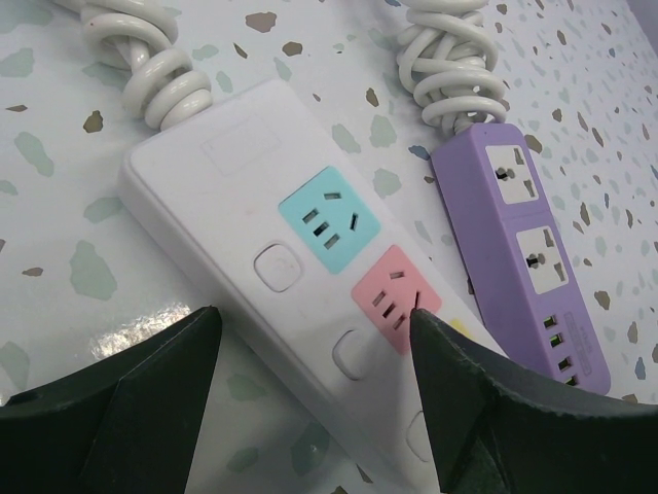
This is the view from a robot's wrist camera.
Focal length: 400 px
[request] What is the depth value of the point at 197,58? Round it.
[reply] The depth is 18 centimeters.
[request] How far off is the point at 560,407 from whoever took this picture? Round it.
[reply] 6 centimeters or so.
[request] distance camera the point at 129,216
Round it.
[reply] The camera is 15 centimeters from the point at 129,216.
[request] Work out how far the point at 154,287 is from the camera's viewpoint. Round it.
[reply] The camera is 15 centimeters from the point at 154,287.
